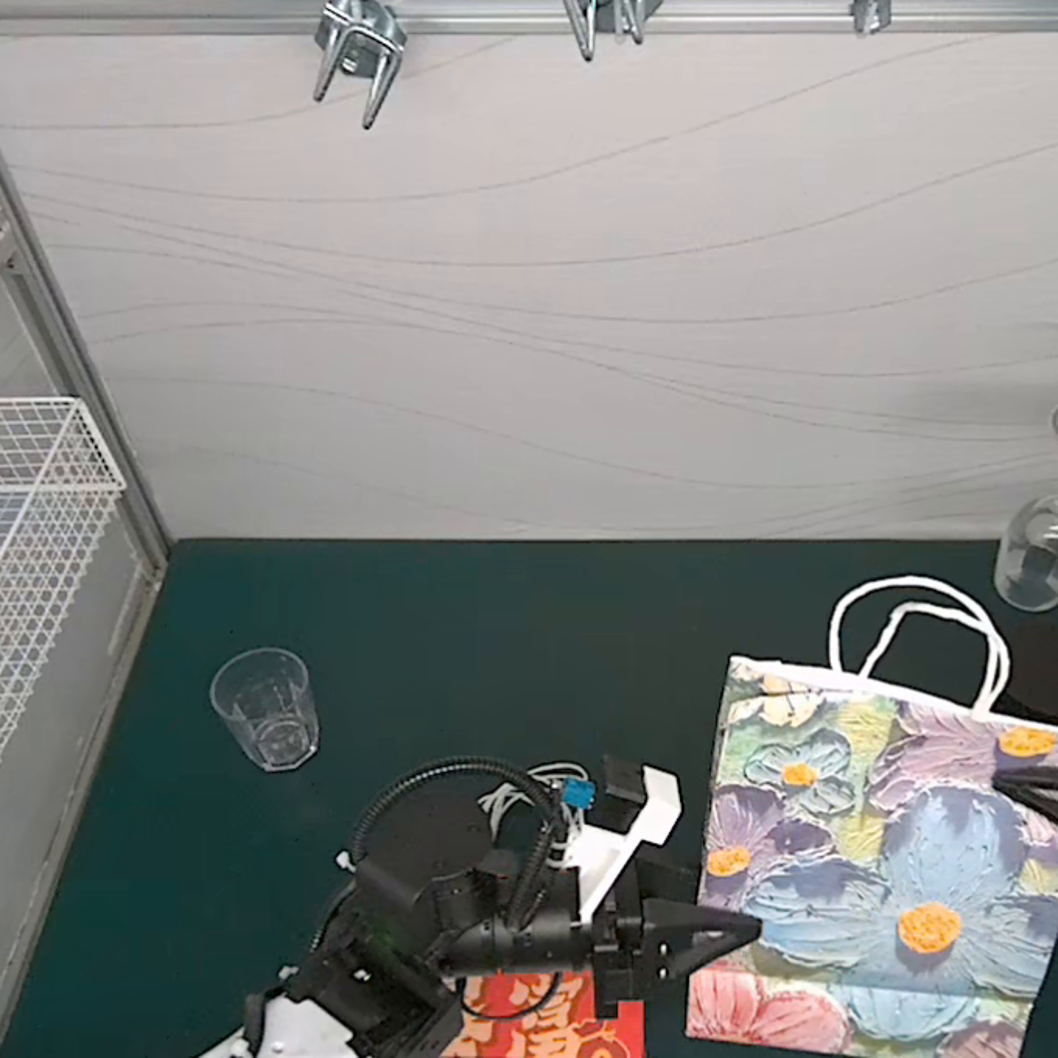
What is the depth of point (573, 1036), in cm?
85.9
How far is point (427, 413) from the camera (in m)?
1.15
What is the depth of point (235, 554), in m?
1.24
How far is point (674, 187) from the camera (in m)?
0.96
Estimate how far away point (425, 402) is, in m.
1.14
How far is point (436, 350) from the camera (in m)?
1.08
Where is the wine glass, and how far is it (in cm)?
(1046, 545), 95.4 cm
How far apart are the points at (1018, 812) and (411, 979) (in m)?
0.35
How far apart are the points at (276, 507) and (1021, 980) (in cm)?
90.3
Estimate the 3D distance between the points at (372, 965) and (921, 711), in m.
0.33
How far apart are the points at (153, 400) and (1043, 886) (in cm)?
94.3
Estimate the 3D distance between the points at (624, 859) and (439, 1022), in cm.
13.1
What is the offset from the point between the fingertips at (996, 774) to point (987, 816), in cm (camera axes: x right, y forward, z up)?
-0.1, 1.6, -2.5
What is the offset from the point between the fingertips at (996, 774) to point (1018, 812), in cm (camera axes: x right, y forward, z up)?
1.6, 1.3, -2.3
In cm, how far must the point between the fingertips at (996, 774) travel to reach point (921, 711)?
6.3
